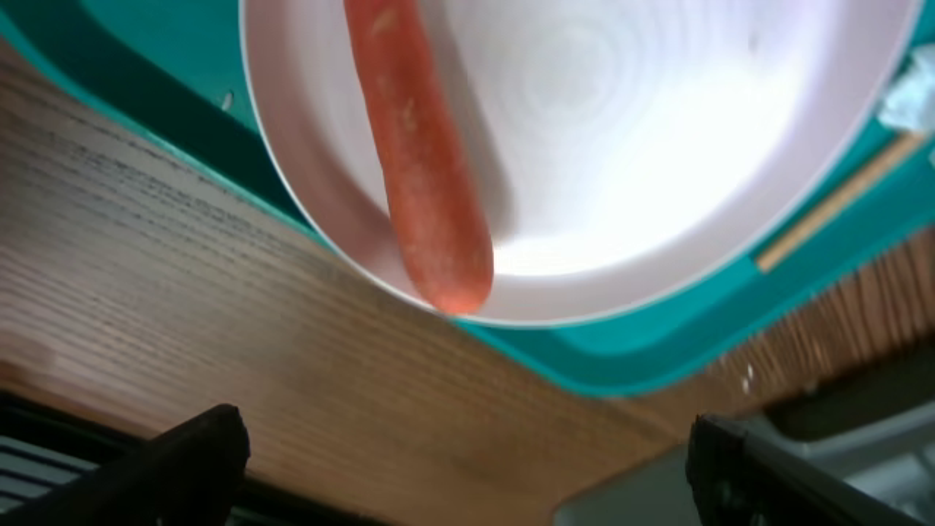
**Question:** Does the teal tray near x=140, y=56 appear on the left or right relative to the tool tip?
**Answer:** Left, no doubt.

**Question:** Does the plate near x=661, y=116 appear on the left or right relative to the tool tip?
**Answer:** Right, no doubt.

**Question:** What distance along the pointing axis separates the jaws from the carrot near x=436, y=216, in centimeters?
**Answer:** Close to 6.5 centimeters.

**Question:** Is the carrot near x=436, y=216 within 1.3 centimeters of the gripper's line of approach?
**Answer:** no

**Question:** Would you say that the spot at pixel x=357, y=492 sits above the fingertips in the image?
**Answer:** No.

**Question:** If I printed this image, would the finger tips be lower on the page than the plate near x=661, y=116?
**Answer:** Yes.

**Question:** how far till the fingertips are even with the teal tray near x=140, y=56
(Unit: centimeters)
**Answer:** About 7.8 centimeters.

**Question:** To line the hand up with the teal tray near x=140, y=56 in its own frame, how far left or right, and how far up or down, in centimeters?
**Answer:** Go 9.4 centimeters left and 6.6 centimeters up.

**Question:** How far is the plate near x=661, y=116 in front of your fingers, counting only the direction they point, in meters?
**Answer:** Roughly 0.097 meters ahead of the tips.

